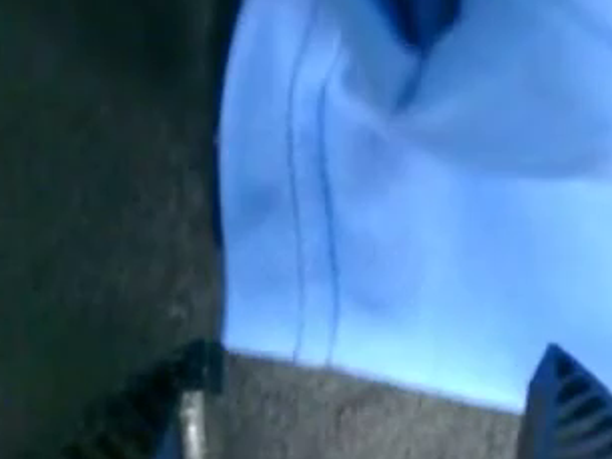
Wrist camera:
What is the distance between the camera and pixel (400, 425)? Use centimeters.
Maybe 18.4 centimeters.
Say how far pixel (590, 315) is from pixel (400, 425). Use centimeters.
Best guess: 4.3 centimeters.
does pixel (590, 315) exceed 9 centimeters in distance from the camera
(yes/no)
Yes
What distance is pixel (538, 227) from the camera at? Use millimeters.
About 169 millimeters from the camera.
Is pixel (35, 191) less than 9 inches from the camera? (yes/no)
Yes
